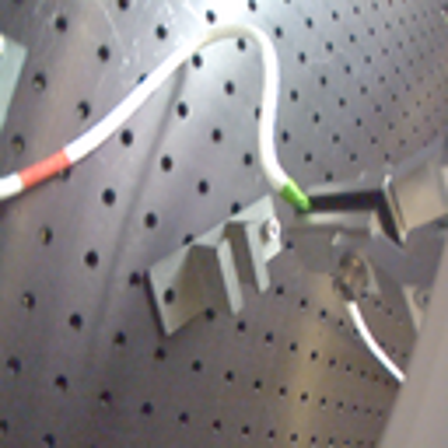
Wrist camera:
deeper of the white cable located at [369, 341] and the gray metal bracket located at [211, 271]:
The white cable.
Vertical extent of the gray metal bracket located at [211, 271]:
2.9 centimeters.
